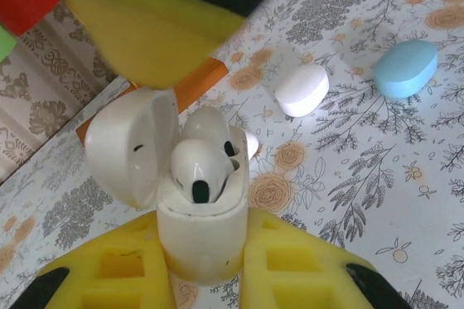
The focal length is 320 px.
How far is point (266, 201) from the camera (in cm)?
27.4
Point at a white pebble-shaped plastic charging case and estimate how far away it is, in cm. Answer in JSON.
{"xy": [200, 231], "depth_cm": 6.2}
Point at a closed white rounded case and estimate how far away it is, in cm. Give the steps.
Location: (302, 89)
Endpoints: (280, 105), (327, 74)
Size in the image = sqrt((327 - 280)^2 + (105 - 74)^2) = 56 px
Actual size: about 5.5 cm
Distance from the camera = focal length * actual size / size in the image = 320 * 5.5 / 56 = 31.4 cm
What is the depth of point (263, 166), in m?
0.301
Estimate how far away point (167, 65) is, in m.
0.067
